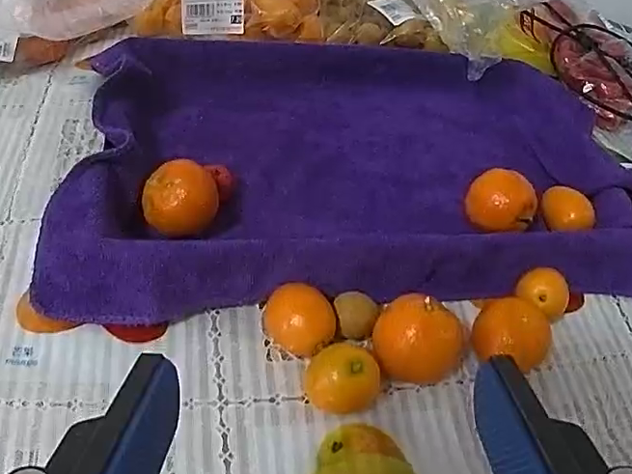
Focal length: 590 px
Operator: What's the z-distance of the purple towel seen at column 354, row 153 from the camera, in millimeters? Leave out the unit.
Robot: 401
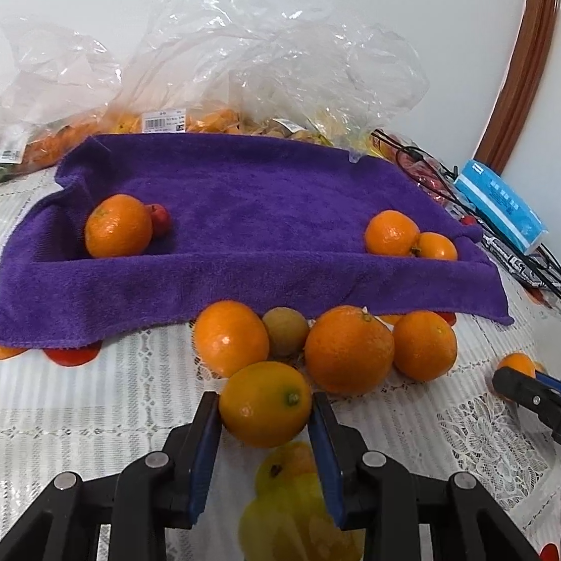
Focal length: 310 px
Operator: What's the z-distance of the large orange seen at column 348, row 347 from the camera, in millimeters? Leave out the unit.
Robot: 127
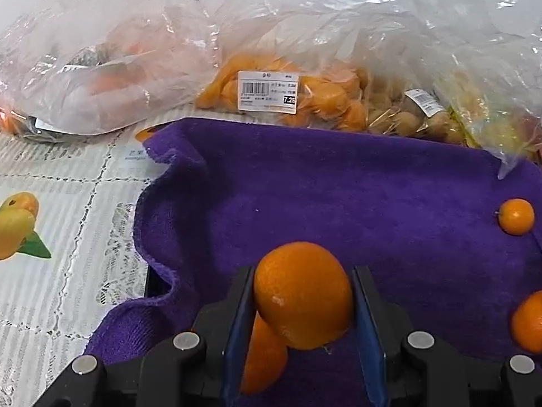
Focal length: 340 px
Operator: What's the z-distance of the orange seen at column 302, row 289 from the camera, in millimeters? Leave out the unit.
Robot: 99
